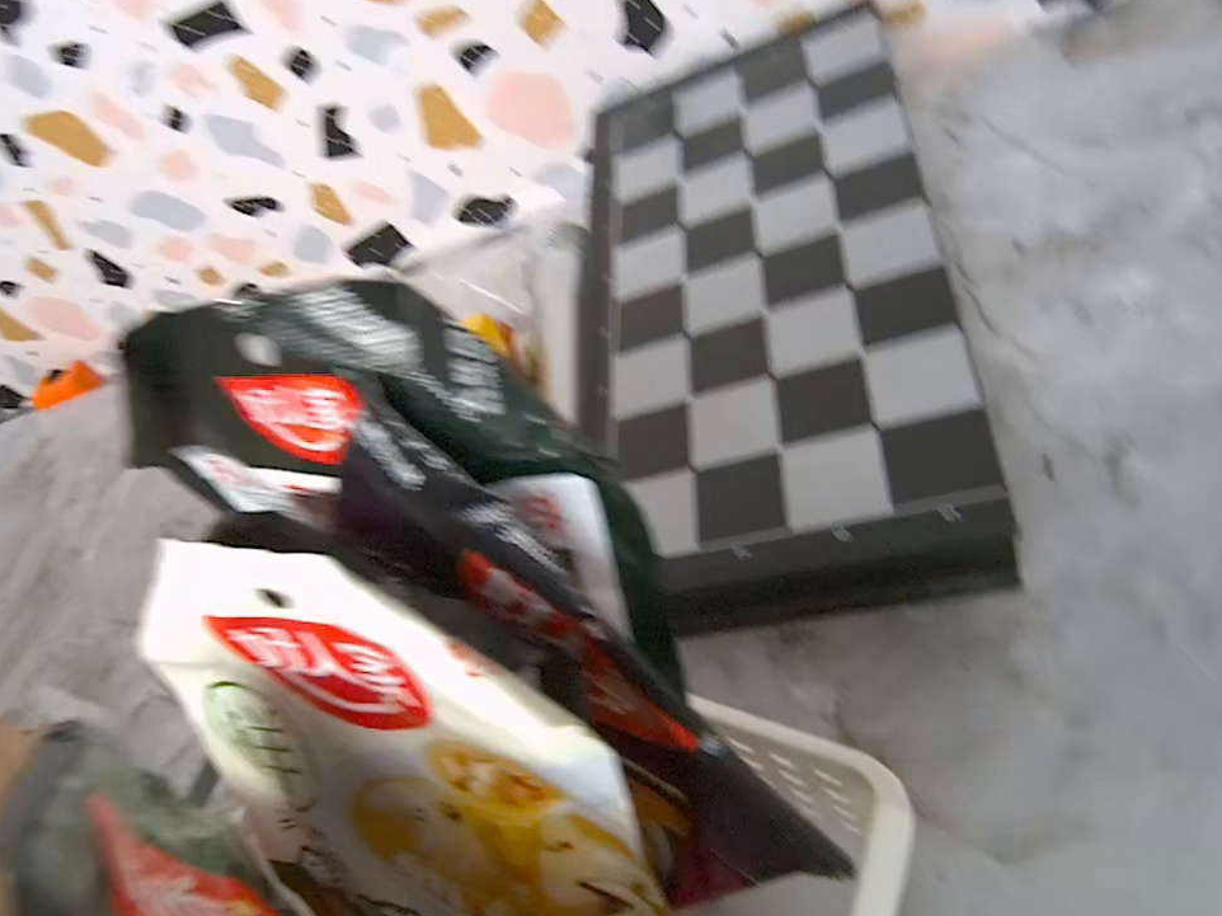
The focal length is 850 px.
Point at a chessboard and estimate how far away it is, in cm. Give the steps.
Pixel: (775, 366)
Edge pixels: (576, 386), (953, 288)
Apparent span = sqrt((953 - 576)**2 + (386 - 288)**2) = 390 px
Real span ~ 17.9 cm
Depth = focal length * real span / apparent span = 850 * 17.9 / 390 = 39.0 cm
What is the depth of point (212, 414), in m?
0.246
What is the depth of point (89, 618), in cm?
63.8
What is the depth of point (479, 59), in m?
0.567
